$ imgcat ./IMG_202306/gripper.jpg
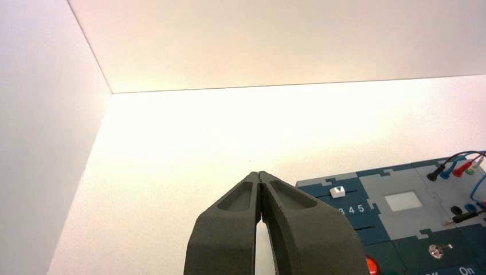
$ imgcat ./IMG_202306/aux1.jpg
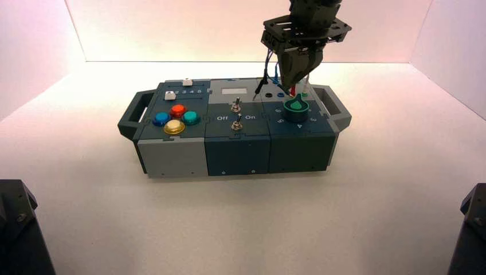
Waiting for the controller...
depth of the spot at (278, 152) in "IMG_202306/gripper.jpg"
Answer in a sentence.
I'd estimate 17.6 in.
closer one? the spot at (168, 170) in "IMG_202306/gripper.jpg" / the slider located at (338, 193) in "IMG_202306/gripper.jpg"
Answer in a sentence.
It looks like the slider located at (338, 193) in "IMG_202306/gripper.jpg" is nearer.
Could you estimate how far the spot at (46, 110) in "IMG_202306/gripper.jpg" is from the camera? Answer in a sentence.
The camera is 13.8 in from the spot at (46, 110) in "IMG_202306/gripper.jpg".
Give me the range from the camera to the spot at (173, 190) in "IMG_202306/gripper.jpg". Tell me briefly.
15.9 in from the camera.
